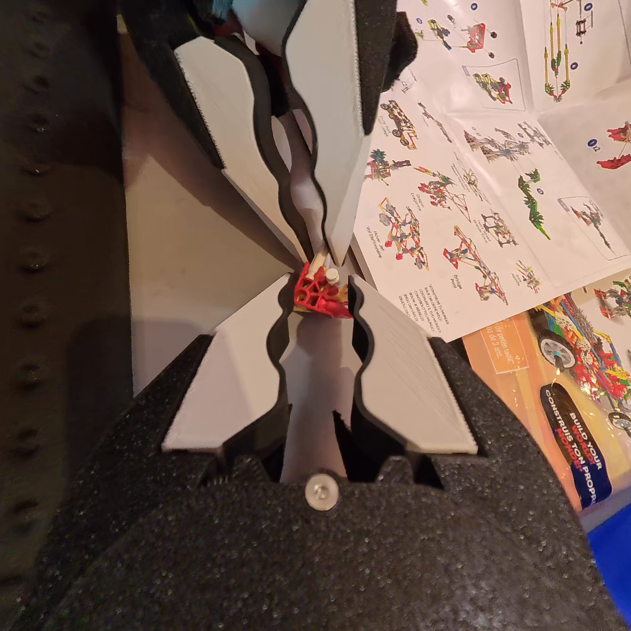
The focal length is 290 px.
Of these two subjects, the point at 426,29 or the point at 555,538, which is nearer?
the point at 555,538

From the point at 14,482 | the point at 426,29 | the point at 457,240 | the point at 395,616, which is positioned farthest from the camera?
the point at 426,29

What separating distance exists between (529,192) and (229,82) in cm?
25.1

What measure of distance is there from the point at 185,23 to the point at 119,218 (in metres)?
0.085

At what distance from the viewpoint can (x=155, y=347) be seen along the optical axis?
0.447 feet

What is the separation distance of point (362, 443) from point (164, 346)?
0.104 m

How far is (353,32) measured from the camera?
9.0 centimetres

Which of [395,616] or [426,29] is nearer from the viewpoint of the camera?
[395,616]

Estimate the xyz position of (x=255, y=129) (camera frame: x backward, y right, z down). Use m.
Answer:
(-0.113, -0.024, -0.074)

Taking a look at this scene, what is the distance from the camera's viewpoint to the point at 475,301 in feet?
0.587

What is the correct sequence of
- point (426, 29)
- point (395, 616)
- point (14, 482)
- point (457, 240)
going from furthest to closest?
point (426, 29)
point (457, 240)
point (14, 482)
point (395, 616)

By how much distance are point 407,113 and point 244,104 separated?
167 mm

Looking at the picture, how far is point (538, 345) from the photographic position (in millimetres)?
194

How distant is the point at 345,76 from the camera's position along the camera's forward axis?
98mm

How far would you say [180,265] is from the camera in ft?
0.492

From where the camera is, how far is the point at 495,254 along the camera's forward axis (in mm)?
195

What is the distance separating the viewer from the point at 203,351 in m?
0.089

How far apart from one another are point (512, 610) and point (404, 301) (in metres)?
0.139

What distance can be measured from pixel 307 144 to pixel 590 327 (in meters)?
0.261

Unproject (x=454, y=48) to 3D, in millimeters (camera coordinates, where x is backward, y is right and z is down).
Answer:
(-290, 146, -281)

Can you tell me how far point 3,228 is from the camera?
0.114 meters

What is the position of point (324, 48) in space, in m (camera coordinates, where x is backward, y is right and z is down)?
(-0.094, 0.003, -0.090)

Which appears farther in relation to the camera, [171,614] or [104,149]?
[104,149]
